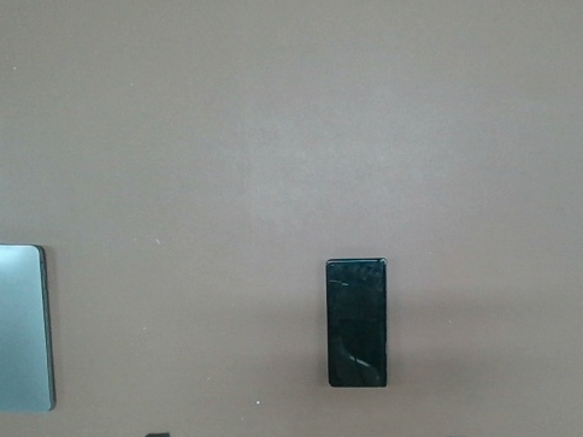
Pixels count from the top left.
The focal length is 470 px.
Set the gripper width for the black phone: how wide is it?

6.9 centimeters

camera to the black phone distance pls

55.4 centimeters

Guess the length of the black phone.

15.5 centimeters

